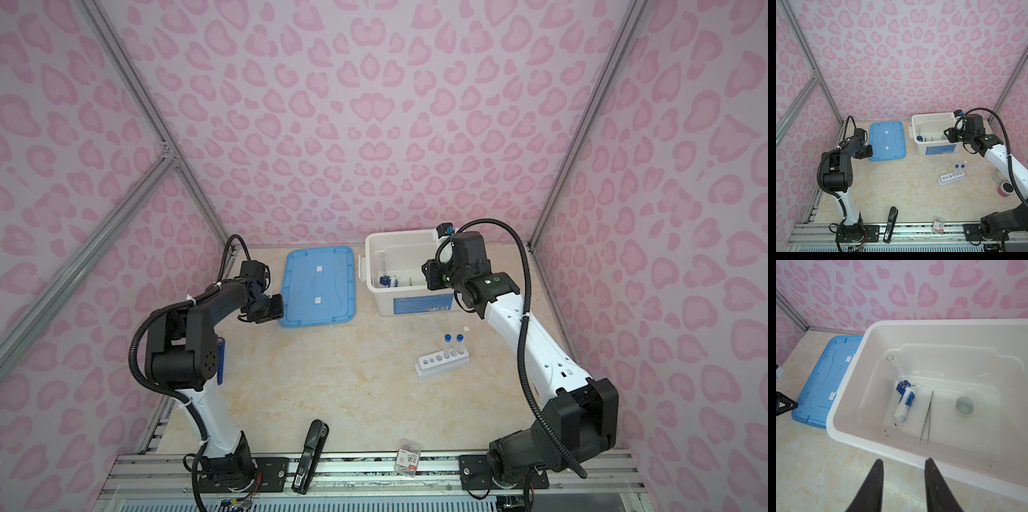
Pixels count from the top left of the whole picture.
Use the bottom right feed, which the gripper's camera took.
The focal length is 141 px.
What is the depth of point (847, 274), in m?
0.416
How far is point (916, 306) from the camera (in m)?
0.426
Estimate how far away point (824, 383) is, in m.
0.496
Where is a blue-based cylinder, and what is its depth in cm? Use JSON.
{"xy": [897, 371], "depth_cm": 40.8}
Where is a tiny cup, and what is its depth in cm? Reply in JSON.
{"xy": [964, 406], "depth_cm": 35.3}
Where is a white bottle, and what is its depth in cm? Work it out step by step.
Location: (905, 404)
Endpoints: (897, 420), (911, 388)
Apparent size = √((911 − 897)² + (420 − 388)²) = 35 px
True size ≈ 8.5 cm
Distance from the camera = focal length × true size ÷ apparent size = 141 × 8.5 ÷ 35 = 34.2 cm
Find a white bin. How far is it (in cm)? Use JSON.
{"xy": [963, 322], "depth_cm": 25.1}
